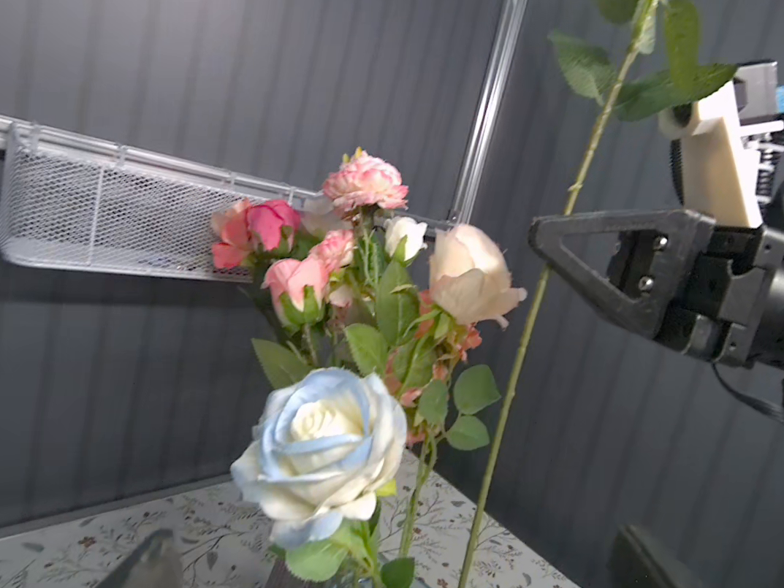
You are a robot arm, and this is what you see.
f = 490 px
State whether the long stem at 606,107 appears left or right of the gripper. Format: JSON
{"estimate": "right"}
Distance the end effector must still advance to draw even with the long stem at 606,107? Use millimeters. Format: JSON
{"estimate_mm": 219}
What is the vertical displacement of the long stem at 606,107 from the gripper axis in the gripper frame? Use millimeters. Format: JSON Use signs: + is up.
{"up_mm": 43}
